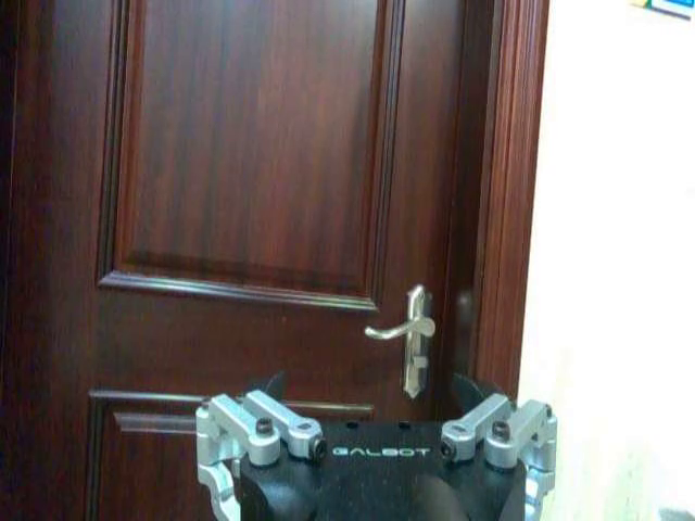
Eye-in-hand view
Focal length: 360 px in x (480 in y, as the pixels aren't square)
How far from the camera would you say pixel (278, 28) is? ~22.2in
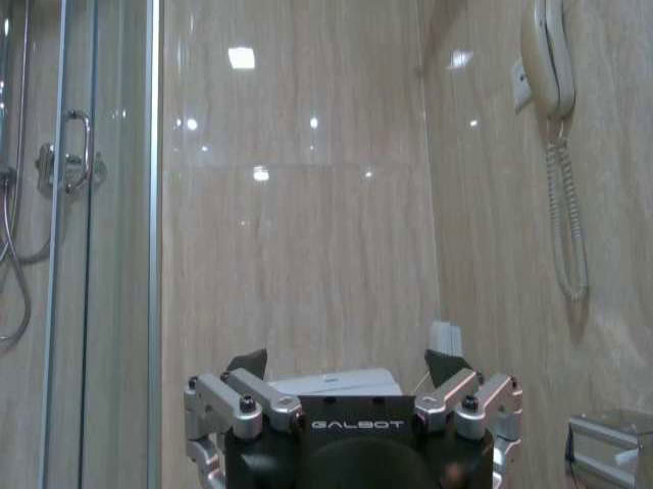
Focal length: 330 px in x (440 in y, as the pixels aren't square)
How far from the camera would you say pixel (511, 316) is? ~33.9in
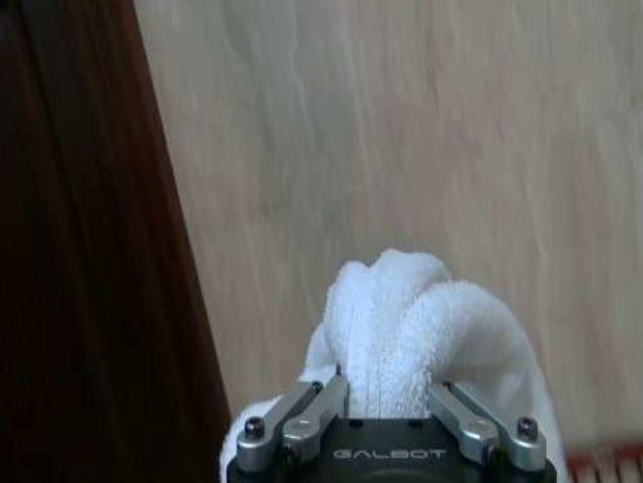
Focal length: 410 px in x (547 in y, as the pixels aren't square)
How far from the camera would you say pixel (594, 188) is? ~13.1in
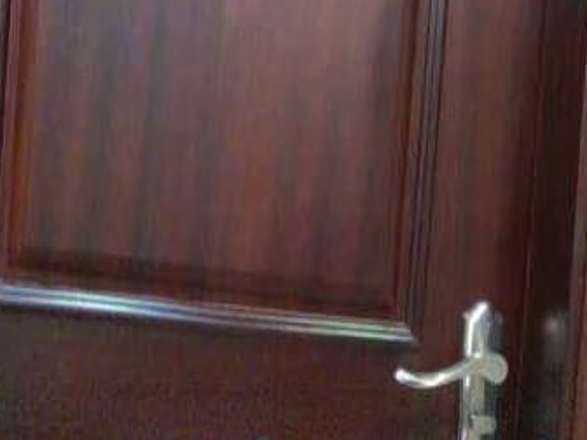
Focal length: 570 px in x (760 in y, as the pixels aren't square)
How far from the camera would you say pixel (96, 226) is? ~22.8in
